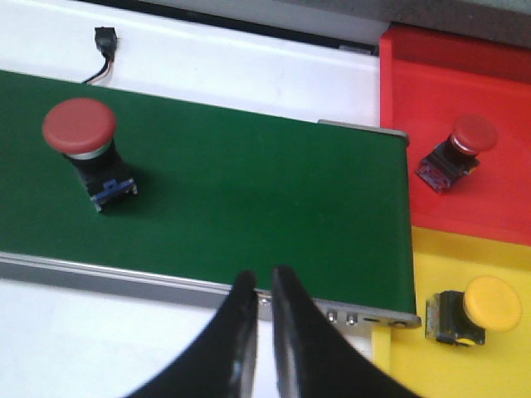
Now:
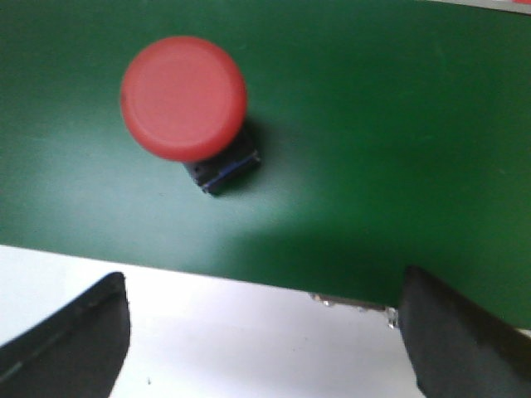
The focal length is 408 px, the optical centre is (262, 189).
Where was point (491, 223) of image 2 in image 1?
[370, 248]
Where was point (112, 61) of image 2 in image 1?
[124, 145]
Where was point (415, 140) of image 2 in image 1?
[319, 197]
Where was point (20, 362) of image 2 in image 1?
on the gripper
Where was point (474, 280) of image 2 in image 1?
[363, 284]
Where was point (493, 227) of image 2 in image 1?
[372, 250]
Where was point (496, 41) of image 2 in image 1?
[364, 144]
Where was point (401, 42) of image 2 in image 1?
[307, 142]
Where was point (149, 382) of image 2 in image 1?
out of view
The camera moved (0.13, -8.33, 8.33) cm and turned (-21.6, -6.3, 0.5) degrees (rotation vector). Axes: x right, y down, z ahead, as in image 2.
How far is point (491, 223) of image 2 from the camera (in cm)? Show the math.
Match in image 1: (370, 248)
Lens distortion: small
Corrected for the turn = (370, 248) rotated by (21.6, 6.3, -0.5) degrees = (422, 90)
Disparity in y = 90 - 223 = -133 px
Pixels from centre = 90 - 189 = -99 px
Depth = (focal length · move down - pixels from centre · move ahead) / disparity = (408 · (-8.33) - (-99) · 8.33) / (-133) = (-3398.64 - (-824.67)) / (-133) = -2573.97 / (-133) = 19.4 cm
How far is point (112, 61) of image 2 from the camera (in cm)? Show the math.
Match in image 1: (124, 145)
Lens distortion: small
Corrected for the turn = (124, 145) rotated by (21.6, 6.3, -0.5) degrees = (158, -20)
Disparity in y = -20 - 61 = -81 px
Pixels from centre = -20 - 189 = -209 px
Depth = (focal length · move down - pixels from centre · move ahead) / disparity = (408 · (-8.33) - (-209) · 8.33) / (-81) = (-3398.64 - (-1740.97)) / (-81) = -1657.67 / (-81) = 20.5 cm
